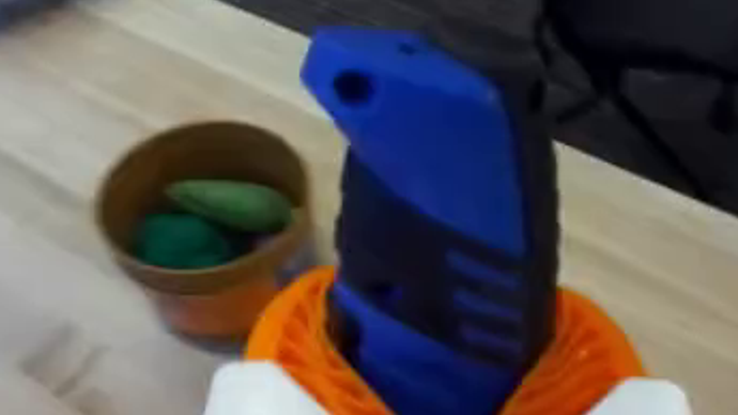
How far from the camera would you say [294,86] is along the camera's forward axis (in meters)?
0.736

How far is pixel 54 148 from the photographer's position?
695 mm

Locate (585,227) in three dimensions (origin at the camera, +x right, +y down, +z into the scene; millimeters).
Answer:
(175, 16, 623)

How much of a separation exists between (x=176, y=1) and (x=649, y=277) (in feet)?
1.818

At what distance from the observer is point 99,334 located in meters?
0.565

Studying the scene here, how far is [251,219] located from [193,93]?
0.258 metres

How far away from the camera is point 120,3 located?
848 mm

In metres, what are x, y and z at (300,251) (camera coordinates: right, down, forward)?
(-0.044, 0.029, 0.508)

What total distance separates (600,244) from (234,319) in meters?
0.293

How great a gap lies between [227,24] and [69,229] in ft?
0.935

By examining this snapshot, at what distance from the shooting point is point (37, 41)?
806 mm

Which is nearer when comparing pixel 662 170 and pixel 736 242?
pixel 736 242

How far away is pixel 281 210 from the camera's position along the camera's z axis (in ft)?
1.723

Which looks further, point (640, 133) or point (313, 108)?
point (640, 133)

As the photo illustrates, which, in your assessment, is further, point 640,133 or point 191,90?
point 640,133

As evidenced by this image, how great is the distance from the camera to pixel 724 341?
0.541 m

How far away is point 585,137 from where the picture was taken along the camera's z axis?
1.715m

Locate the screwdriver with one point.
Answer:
[443,253]
